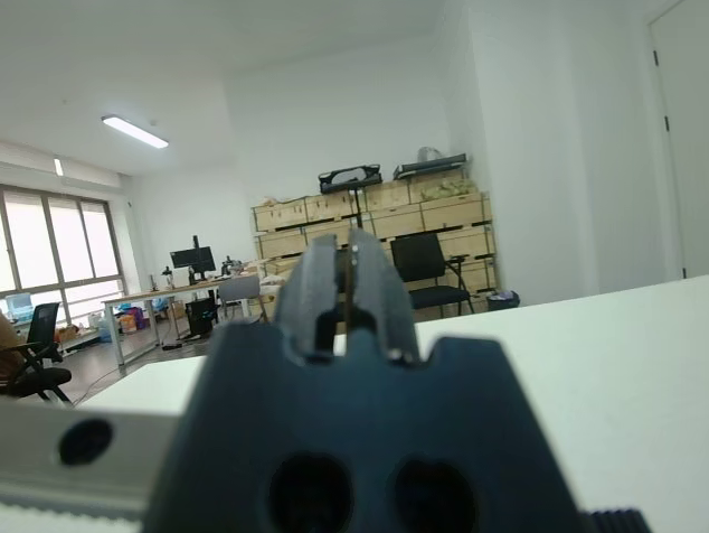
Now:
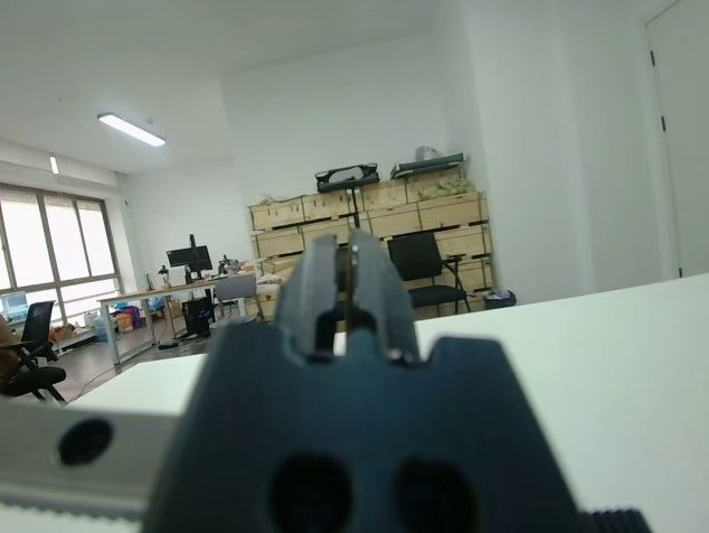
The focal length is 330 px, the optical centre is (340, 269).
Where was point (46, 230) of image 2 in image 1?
[50, 231]
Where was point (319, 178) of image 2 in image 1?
[322, 179]
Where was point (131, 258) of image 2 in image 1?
[134, 259]
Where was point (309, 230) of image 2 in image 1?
[312, 231]
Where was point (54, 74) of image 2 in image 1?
[58, 77]
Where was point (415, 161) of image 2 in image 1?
[418, 162]
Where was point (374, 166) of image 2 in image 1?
[376, 167]
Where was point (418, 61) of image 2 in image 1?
[421, 61]
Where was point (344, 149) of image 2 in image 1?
[347, 150]
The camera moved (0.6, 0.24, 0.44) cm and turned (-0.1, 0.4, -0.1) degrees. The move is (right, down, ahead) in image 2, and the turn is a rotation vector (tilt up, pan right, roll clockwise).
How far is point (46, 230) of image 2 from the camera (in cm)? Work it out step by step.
Match in image 1: (50, 231)
Lens distortion: small
With the camera's turn undone = (50, 231) rotated by (0.1, -0.4, 0.1) degrees = (46, 230)
Disparity in x = 46 - 46 = 0 px, too small to triangulate
Depth by eye: about 465.0 cm
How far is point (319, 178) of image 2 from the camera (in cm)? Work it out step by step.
Match in image 1: (322, 179)
Lens distortion: small
With the camera's turn undone = (322, 179) rotated by (0.1, -0.4, 0.1) degrees = (320, 178)
Disparity in x = 320 - 319 = 1 px, too small to triangulate
Depth by eye: about 348.3 cm
